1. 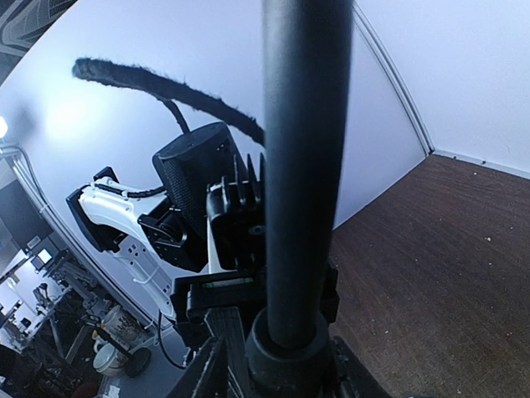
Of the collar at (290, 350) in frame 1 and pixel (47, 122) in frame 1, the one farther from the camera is pixel (47, 122) in frame 1.
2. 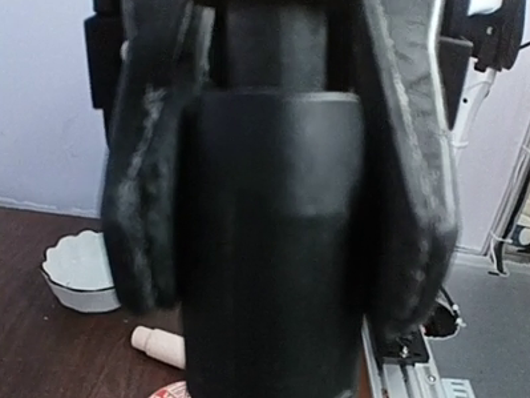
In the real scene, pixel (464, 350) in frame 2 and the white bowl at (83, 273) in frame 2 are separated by 0.510 metres, point to point.
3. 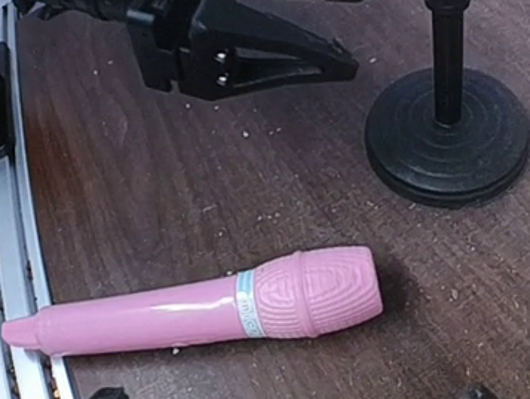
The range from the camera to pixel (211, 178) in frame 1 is 0.191 metres.
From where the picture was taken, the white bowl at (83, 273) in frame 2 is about 0.547 metres away.
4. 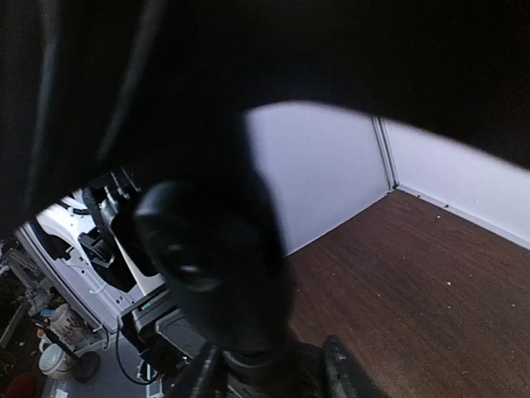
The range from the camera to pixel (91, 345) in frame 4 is 0.670 metres.
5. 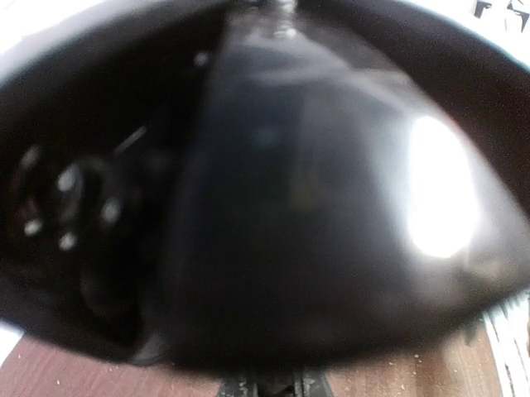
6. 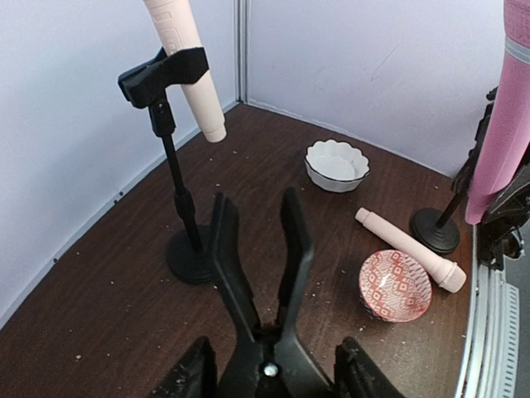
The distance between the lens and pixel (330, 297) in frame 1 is 0.171 metres.
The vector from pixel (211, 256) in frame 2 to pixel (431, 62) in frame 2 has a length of 0.040 metres.
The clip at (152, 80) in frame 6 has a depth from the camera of 0.207 metres.
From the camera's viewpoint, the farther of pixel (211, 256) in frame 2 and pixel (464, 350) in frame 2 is pixel (464, 350) in frame 2.
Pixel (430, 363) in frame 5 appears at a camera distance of 0.263 metres.
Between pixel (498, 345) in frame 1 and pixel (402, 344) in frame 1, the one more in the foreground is pixel (498, 345) in frame 1.
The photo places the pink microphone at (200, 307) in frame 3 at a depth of 0.254 metres.
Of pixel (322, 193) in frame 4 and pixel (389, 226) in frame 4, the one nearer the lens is pixel (389, 226) in frame 4.
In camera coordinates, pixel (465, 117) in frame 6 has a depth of 0.558 metres.
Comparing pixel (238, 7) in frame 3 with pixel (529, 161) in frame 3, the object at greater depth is pixel (529, 161) in frame 3.
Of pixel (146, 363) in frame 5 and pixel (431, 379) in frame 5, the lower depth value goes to pixel (431, 379) in frame 5.
